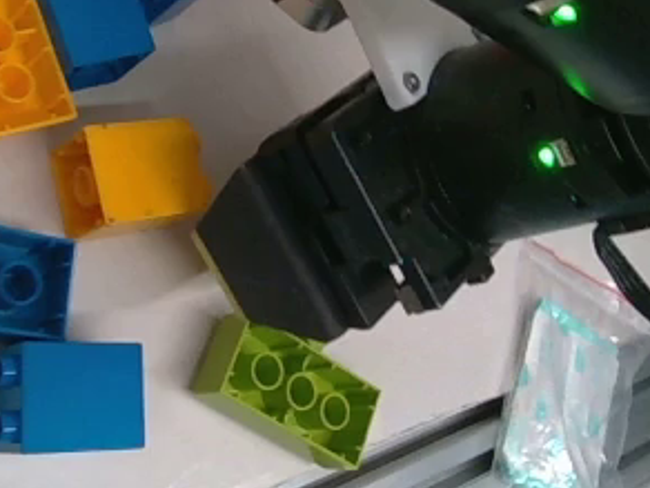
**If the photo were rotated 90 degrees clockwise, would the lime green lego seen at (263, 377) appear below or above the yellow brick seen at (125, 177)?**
below

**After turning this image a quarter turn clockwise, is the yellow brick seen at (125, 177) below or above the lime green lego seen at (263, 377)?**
above

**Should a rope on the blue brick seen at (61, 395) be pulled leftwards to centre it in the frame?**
no

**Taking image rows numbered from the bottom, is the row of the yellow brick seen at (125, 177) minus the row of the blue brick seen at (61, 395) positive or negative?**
positive

